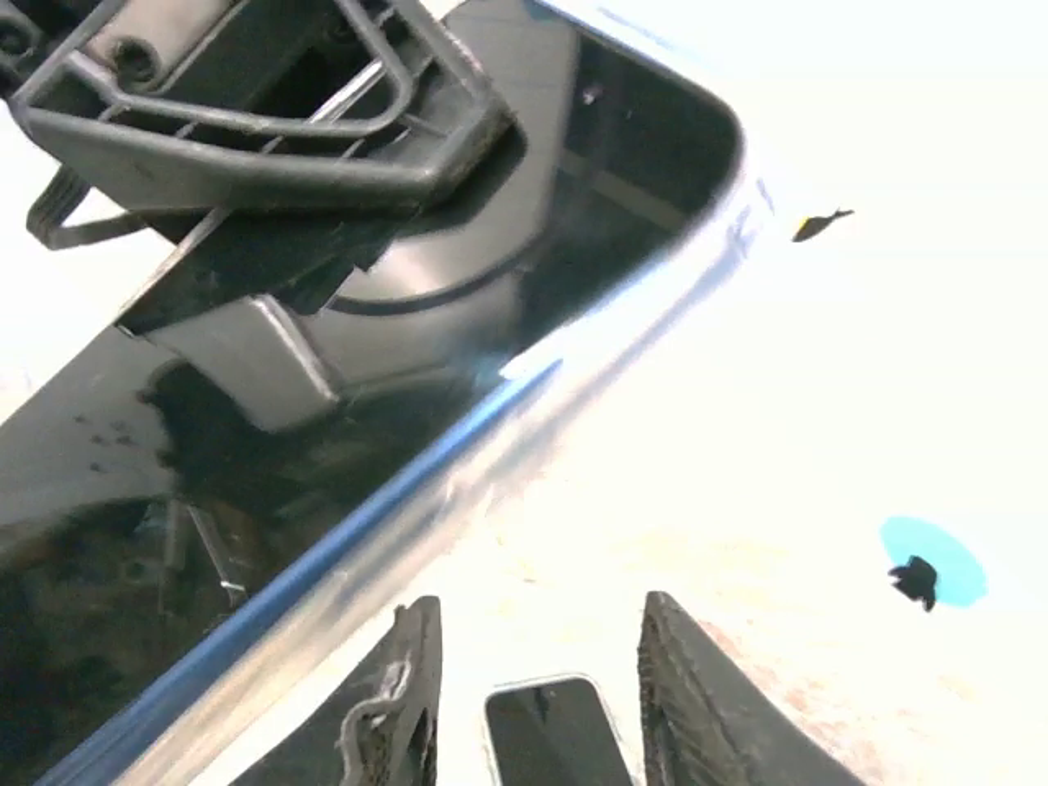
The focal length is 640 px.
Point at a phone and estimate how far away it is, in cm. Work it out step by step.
Position in the image: (551, 732)
Opposite edges: (493, 753), (611, 728)
Span in pixels = √((611 - 493)² + (753 - 728)²) = 121 px
True span ≈ 6.9 cm
Distance = focal length · true span / span in pixels = 640 · 6.9 / 121 = 36.5 cm
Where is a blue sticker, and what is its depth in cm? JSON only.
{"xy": [907, 536], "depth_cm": 51.9}
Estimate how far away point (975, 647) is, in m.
0.472
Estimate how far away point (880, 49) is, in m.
0.481
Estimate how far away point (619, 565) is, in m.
0.498
